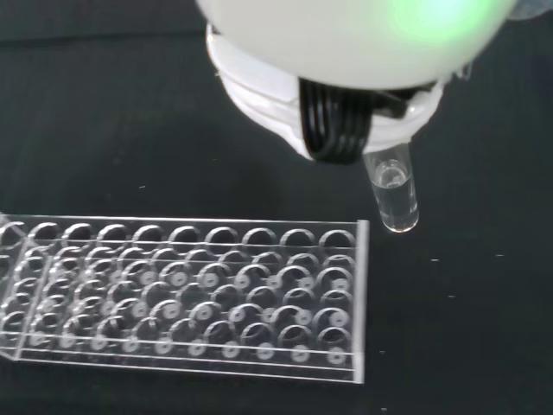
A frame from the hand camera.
Q: What's the depth of the spot at pixel x=465, y=274 in this frame? A rough figure will do.
A: Approx. 37 centimetres.
Q: Please give distance of the spot at pixel x=465, y=274 from the spot at pixel x=288, y=245. A rough figure will do.
A: Approx. 13 centimetres.
Q: How far back from the lens is the spot at pixel x=110, y=169? A rough figure will do.
A: Approx. 46 centimetres.
Q: distance from camera to the spot at pixel x=111, y=197? A rough figure will do.
A: Approx. 44 centimetres.
Q: Estimate depth: the spot at pixel x=272, y=293. A rough figure will do.
A: Approx. 38 centimetres.
Q: How far back from the lens is the spot at pixel x=288, y=245? A rough figure will do.
A: Approx. 40 centimetres.
Q: Please report the distance between the lens and the spot at pixel x=465, y=117. A rough figure will do.
A: Approx. 44 centimetres.
